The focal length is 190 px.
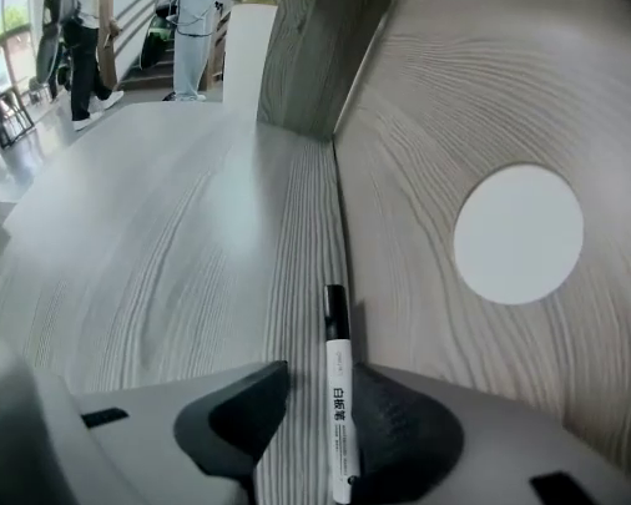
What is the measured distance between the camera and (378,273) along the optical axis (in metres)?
0.11

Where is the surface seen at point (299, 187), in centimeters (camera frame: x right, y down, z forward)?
(-1.7, -7.1, 20.2)

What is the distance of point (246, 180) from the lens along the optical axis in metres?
0.19

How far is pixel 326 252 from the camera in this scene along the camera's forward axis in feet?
0.53

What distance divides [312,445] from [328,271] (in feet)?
0.41

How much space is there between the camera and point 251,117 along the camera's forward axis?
0.28 meters

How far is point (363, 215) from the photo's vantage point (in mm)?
147

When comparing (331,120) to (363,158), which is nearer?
(363,158)

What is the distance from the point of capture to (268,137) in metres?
0.25

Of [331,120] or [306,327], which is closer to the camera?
[306,327]

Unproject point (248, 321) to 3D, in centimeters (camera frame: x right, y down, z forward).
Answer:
(-4.4, 4.4, 11.4)

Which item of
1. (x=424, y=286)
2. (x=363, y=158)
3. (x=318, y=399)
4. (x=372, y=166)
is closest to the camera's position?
(x=424, y=286)

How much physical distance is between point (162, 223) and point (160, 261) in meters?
0.04

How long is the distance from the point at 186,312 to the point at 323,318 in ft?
0.31

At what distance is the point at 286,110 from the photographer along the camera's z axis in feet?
0.85

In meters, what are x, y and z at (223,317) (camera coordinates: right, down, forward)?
(-0.060, 0.041, 0.111)

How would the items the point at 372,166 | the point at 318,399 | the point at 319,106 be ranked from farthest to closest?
the point at 319,106 > the point at 372,166 > the point at 318,399

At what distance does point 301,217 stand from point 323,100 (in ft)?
0.68

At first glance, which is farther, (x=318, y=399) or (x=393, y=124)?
(x=393, y=124)

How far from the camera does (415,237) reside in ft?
0.27

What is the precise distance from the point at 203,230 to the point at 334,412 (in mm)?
163

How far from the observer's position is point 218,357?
9.6cm

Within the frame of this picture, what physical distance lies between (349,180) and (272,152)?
112 millimetres
